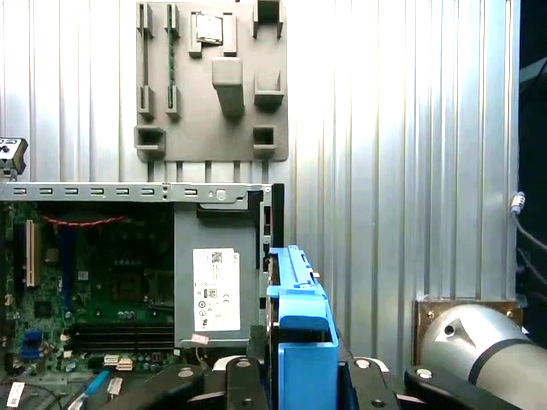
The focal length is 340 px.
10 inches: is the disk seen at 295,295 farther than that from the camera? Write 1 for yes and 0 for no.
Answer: 0
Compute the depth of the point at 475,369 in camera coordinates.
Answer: 15.5 inches
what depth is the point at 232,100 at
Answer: 15.5 inches
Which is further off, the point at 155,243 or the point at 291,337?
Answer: the point at 155,243
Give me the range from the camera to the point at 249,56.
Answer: 18.3 inches
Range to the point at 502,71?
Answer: 19.3 inches
